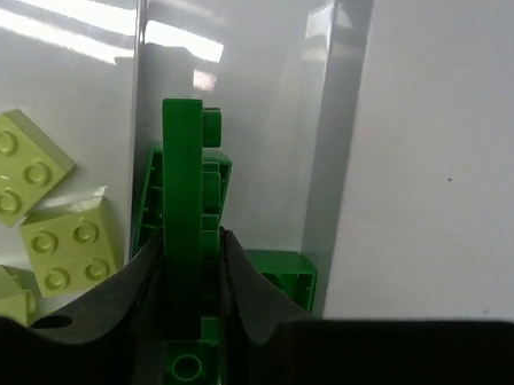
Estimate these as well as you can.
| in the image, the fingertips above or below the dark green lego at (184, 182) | below |
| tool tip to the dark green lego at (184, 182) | 4 cm |
